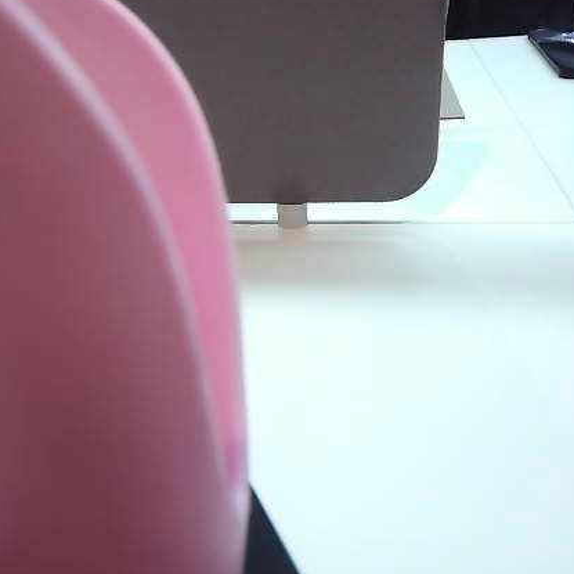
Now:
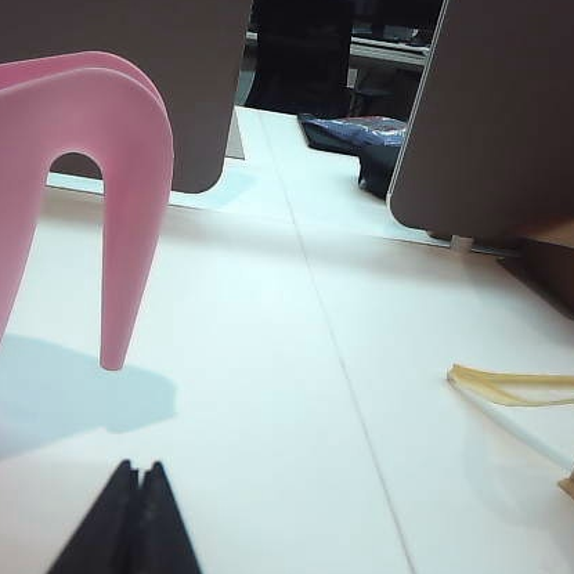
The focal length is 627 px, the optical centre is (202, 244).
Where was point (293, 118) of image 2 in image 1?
[522, 39]
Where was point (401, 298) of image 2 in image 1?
out of view
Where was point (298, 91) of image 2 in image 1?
[504, 9]
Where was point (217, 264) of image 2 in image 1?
[462, 344]
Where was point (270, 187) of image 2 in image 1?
[519, 159]
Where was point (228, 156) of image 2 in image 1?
[442, 123]
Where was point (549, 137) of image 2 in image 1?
out of view
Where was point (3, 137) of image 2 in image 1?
out of view
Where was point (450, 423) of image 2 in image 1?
out of view
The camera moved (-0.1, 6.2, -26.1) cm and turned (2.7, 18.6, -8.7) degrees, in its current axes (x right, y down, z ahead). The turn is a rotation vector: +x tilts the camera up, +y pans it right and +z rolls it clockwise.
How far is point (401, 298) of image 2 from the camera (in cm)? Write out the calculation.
In image 1: out of view, so can't triangulate
Estimated depth ≈ 61.8 cm
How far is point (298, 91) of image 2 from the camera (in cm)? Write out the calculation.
In image 1: (504, 9)
Lens distortion: small
With the camera's turn undone = (504, 9) rotated by (-2.7, -18.6, 8.7) degrees = (304, 92)
Shift in x = 304 − 298 = 6 px, too small to triangulate
Estimated depth ≈ 297.5 cm
